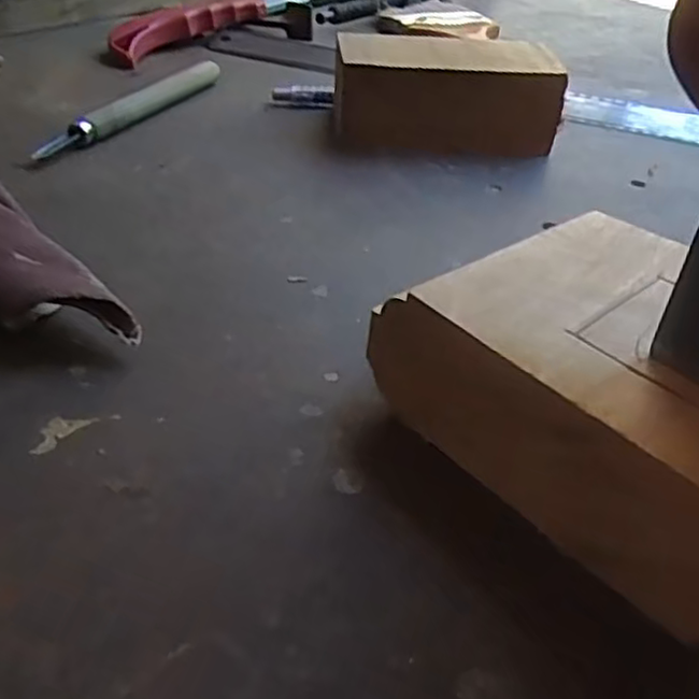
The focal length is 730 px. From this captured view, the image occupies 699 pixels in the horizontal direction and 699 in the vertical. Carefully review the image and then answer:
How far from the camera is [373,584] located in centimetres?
14.9

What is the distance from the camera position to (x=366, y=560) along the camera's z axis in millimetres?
154

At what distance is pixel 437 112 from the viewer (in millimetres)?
324

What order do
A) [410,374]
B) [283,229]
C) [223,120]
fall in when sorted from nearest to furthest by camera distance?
[410,374] → [283,229] → [223,120]

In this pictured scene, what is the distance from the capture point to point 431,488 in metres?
0.170

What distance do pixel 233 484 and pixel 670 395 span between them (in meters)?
0.096

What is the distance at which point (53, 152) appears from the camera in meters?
0.306

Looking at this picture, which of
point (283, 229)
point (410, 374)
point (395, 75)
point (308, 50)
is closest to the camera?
point (410, 374)

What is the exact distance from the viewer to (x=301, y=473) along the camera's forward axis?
0.562ft

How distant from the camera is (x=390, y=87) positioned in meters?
0.318

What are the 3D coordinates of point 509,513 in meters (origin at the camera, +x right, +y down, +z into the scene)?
(0.036, 0.037, 0.165)

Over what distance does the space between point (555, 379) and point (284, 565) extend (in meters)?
0.067

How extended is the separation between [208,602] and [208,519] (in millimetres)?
21

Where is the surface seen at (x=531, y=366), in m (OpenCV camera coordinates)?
(0.037, 0.003, 0.149)

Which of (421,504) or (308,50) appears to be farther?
(308,50)

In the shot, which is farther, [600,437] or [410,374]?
[410,374]

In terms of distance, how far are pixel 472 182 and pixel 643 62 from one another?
0.245 meters

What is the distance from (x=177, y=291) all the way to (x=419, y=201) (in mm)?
116

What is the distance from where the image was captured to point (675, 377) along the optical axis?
0.488ft

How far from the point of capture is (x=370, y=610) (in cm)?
14.4

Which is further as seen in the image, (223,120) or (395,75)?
(223,120)

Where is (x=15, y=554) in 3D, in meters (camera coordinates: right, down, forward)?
(-0.068, 0.042, 0.149)

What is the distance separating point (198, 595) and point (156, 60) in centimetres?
36.2
